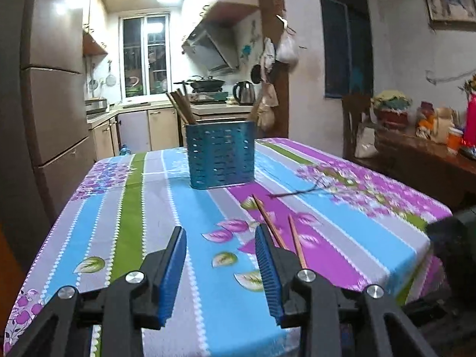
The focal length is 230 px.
Q1. Would turning the camera to the right make the tall fridge at x=34, y=145 drift toward the edge of the frame?
A1. yes

Q2. Which way should the camera turn, left or right, for the tall fridge at x=34, y=145 to still be visible after whatever is at the centre of the current view has left the frame?
A2. left

